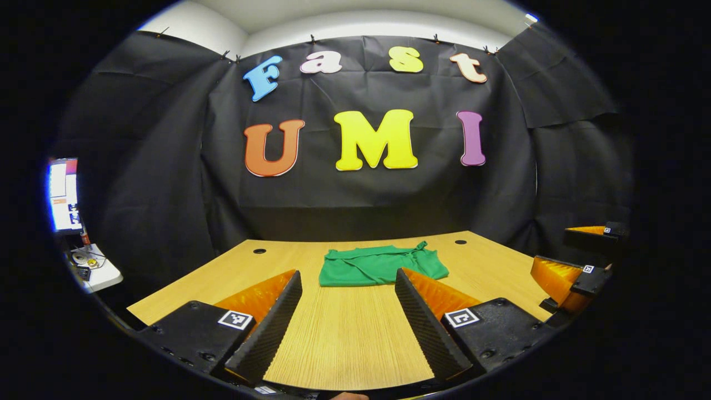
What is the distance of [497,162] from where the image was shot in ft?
2.01

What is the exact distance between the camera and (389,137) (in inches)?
26.93

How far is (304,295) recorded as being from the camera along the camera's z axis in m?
0.37

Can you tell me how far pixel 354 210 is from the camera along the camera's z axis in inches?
27.83

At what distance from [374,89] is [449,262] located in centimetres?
85.7

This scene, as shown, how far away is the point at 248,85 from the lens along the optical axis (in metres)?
0.65

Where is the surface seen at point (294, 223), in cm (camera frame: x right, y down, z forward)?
(-24.8, 9.8, 70.4)

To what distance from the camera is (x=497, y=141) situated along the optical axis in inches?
23.79

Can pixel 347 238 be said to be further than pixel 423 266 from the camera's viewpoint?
Yes

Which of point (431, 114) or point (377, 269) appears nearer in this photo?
point (377, 269)

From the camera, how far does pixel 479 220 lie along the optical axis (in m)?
0.67

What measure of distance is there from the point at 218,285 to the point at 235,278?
0.219 feet

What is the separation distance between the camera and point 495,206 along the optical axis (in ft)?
2.06

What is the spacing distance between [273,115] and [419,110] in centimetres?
67.7

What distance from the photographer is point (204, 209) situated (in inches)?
25.28

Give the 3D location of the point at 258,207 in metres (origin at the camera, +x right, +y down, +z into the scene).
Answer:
(-0.419, 0.026, 0.693)

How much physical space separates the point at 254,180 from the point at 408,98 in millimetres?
812

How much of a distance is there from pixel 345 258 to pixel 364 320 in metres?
0.28

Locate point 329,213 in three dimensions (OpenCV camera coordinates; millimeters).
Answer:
(-99, 51, 704)

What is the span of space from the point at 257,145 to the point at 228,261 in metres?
0.57

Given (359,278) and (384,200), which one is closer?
(359,278)
